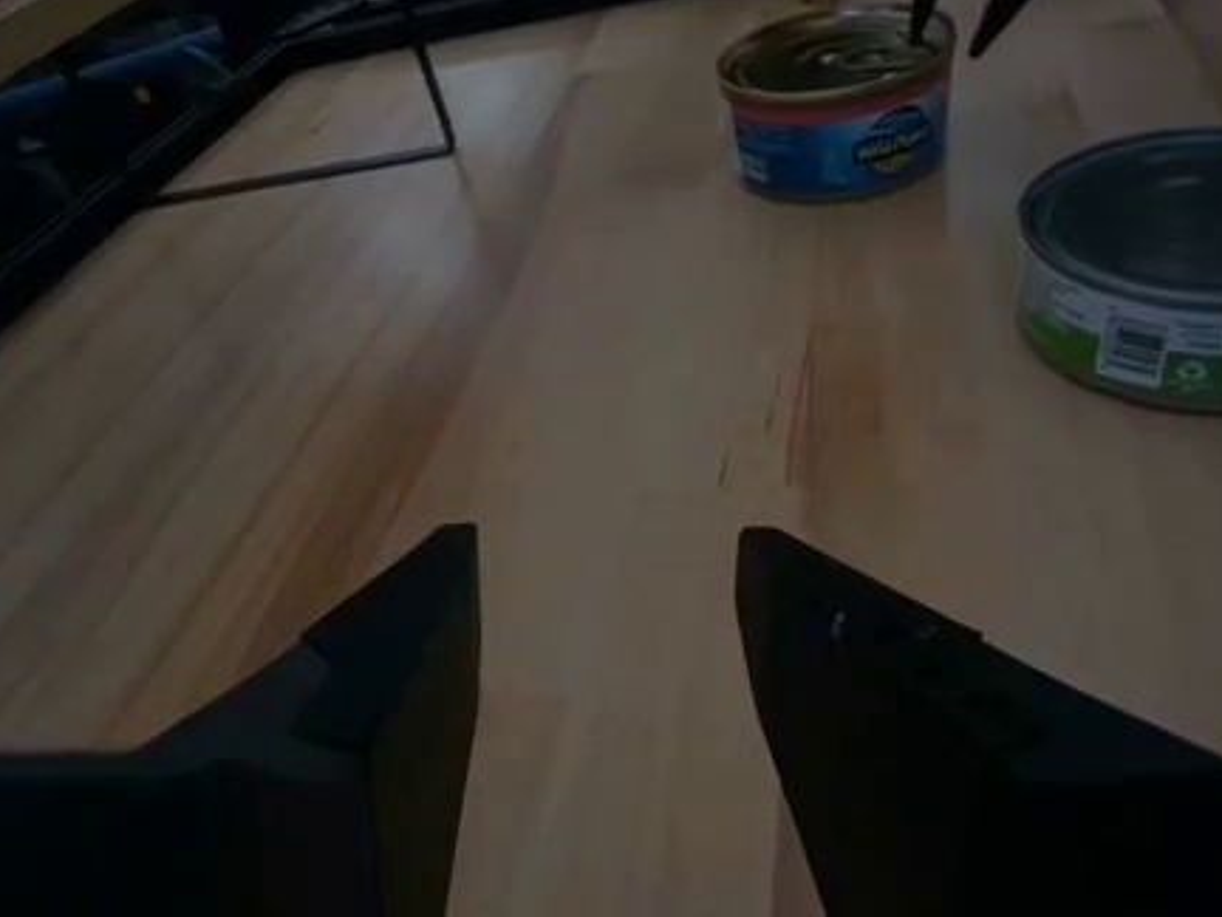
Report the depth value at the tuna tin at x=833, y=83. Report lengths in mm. 328 millimeters
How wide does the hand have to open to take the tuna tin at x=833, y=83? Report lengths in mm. 72 millimeters
